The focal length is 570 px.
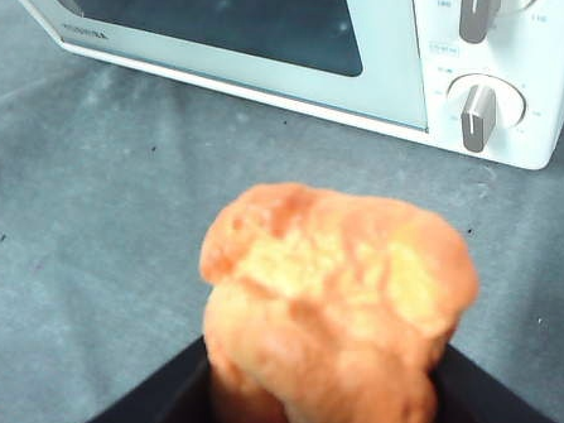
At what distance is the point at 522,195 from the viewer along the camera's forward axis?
1.054 feet

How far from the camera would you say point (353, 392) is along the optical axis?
8.6 cm

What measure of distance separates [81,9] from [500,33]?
31.5cm

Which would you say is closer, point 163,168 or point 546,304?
point 546,304

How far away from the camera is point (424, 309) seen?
9.1cm

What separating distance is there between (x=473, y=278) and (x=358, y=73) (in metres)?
0.223

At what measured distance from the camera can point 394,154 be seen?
0.359 meters

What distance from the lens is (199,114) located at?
16.59 inches

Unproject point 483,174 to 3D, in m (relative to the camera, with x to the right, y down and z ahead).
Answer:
(0.121, -0.022, 0.334)

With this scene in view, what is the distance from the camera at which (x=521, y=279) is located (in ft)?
0.985

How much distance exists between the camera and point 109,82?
18.23 inches

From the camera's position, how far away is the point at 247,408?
0.096 metres

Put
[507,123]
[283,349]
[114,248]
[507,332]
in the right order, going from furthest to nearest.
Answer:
[114,248]
[507,332]
[507,123]
[283,349]

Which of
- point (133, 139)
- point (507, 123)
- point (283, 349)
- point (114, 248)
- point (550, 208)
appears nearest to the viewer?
point (283, 349)

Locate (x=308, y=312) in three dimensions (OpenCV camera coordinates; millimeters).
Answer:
(4, 16, 91)

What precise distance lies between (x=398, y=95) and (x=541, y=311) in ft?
0.445

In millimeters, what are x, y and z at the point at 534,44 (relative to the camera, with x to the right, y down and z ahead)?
(101, -67, 223)

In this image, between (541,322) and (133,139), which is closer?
(541,322)

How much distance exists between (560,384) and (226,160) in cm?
24.4

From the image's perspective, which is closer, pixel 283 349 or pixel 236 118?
pixel 283 349

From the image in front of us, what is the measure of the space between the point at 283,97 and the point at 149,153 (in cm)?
11.4

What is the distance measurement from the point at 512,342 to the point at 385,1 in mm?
180

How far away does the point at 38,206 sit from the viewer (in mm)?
424
